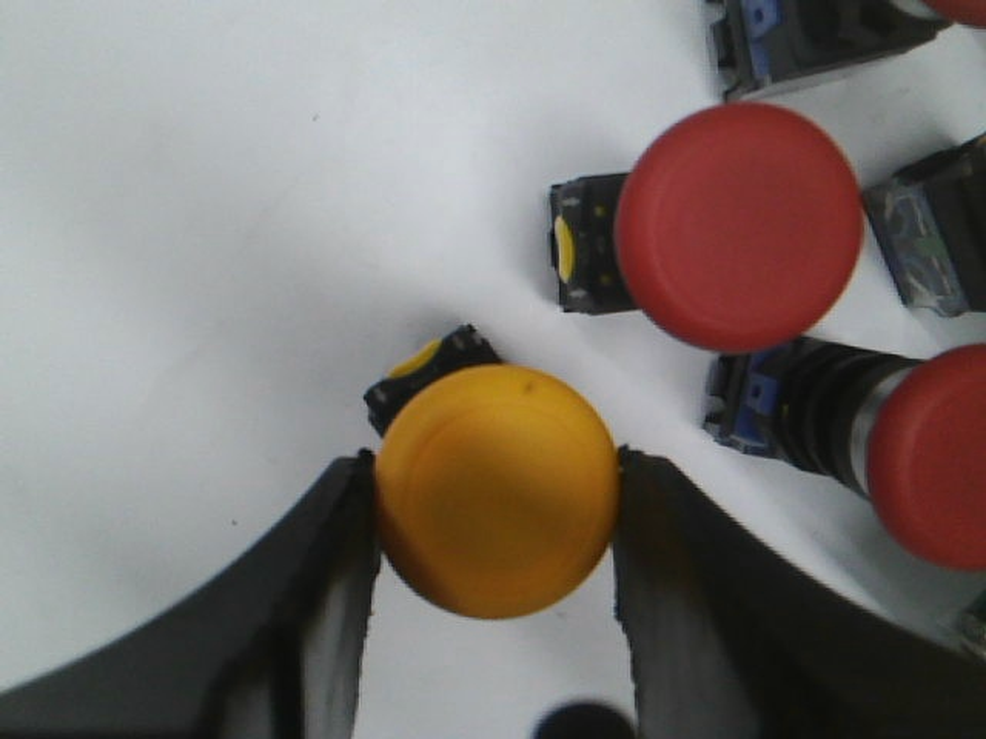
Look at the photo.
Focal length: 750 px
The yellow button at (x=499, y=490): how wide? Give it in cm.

3.7 cm

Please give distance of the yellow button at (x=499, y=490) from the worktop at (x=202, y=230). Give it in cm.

10.7 cm

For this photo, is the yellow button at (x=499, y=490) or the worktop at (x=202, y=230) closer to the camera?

The yellow button

